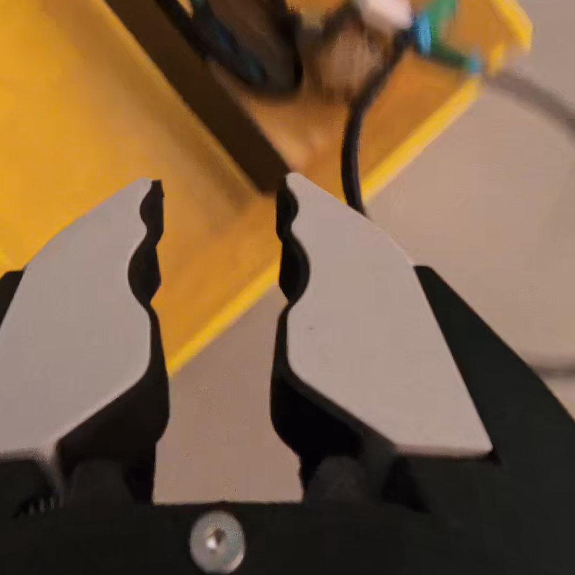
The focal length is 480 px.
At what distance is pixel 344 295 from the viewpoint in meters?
0.091

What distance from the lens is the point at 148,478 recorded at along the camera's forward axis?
300 millimetres

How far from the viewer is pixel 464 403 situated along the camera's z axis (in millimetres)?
77

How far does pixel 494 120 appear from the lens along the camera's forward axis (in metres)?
0.374

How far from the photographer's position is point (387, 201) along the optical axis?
34.7cm

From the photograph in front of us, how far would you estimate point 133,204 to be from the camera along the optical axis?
10.8 cm

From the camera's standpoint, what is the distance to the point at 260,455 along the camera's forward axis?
1.082 feet

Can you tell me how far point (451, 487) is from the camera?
0.067 meters

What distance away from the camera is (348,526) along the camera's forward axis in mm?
58
